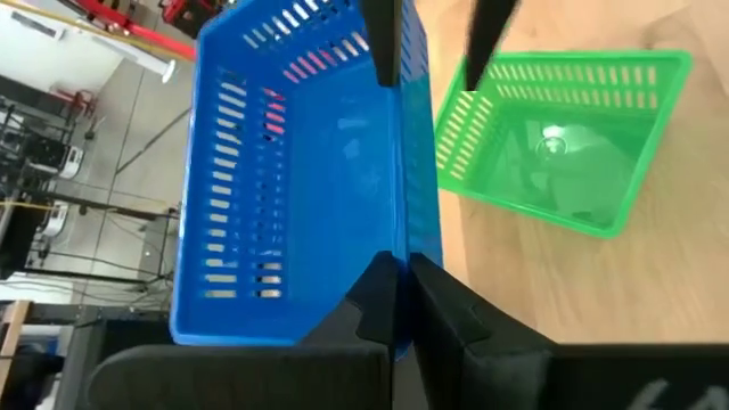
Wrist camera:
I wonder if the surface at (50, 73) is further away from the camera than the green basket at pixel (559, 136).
yes

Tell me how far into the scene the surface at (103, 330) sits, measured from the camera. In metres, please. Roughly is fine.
roughly 1.94 m

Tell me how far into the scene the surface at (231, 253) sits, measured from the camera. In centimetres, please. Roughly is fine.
roughly 18 cm

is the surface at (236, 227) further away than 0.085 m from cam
yes

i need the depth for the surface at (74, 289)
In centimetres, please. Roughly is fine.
roughly 249 cm

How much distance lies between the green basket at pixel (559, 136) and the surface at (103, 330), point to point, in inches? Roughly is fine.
roughly 94 in

